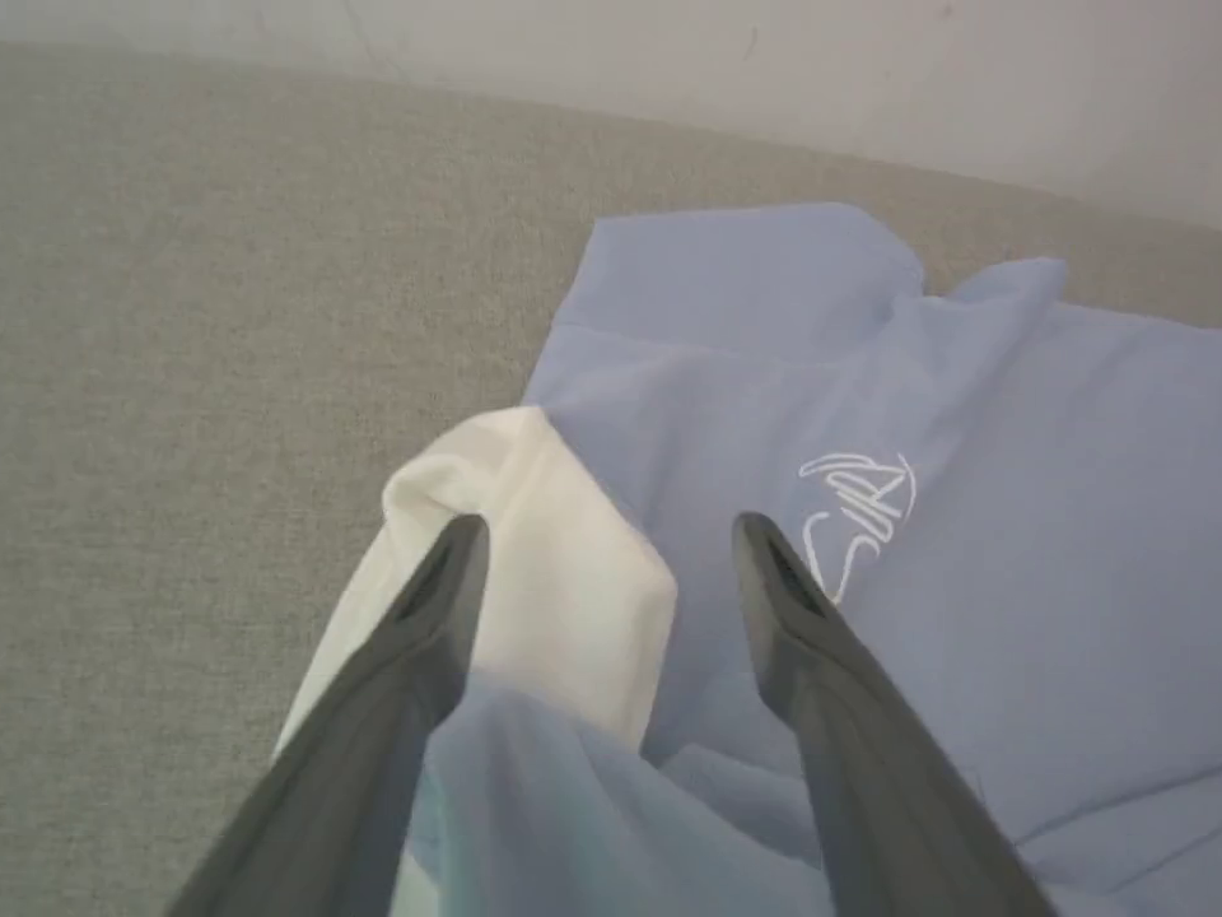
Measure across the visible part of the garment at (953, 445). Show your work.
Real span: about 23.9 cm
Opposite edges: (881, 227), (1076, 814)
Span in the image = sqrt((1076 - 881)^2 + (814 - 227)^2) = 619 px
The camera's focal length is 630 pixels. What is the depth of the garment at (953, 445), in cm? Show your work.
Depth = focal length * real span / span in the image = 630 * 23.9 / 619 = 24.3 cm
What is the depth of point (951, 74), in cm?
46.5
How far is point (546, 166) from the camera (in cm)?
30.4
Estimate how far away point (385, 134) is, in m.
0.295
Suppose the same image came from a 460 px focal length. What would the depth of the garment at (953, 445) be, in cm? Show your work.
Depth = focal length * real span / span in the image = 460 * 23.9 / 619 = 17.8 cm
